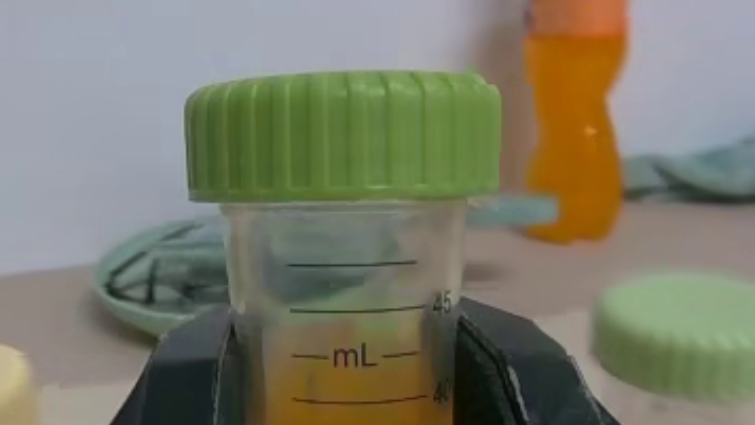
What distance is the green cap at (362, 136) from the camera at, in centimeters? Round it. 8 centimeters or so.
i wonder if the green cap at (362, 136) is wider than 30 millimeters no
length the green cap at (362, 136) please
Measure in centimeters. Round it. I'd put the green cap at (362, 136) at 3 centimeters.
